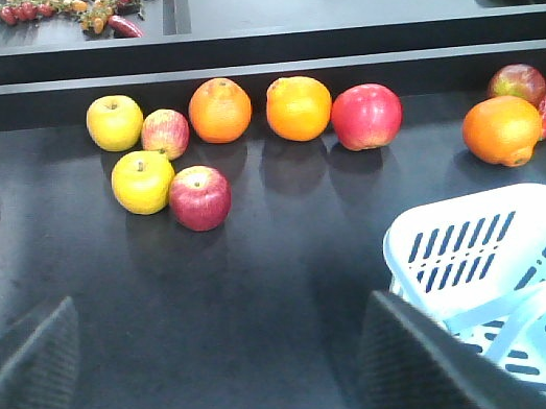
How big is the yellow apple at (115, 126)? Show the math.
Physical span ≈ 7.8 cm
Endpoints: (115, 95), (115, 150)
Span in pixels = 150 - 95 = 55 px
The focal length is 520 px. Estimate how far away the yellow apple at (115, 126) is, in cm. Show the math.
Depth = focal length × physical span / span in pixels = 520 × 7.8 / 55 = 73.7 cm
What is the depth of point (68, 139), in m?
0.78
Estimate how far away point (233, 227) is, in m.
0.65
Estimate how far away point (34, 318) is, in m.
0.10
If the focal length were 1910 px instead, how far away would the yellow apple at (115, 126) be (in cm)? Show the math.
Depth = focal length × physical span / span in pixels = 1910 × 7.8 / 55 = 270.9 cm
